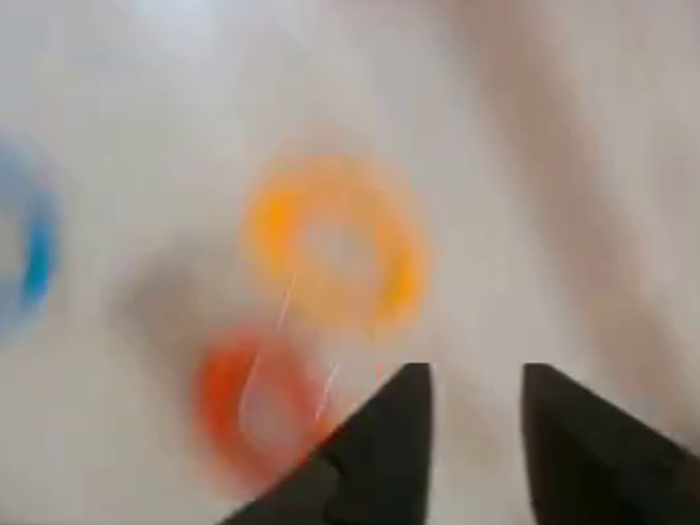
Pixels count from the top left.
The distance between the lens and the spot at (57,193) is 193 mm.
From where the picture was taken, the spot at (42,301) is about 194 mm away.
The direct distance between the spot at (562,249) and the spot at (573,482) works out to 188 mm.
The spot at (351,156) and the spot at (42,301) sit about 97 mm from each other.
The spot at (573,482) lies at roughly 78 mm from the camera.
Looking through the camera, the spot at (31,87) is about 189 mm away.
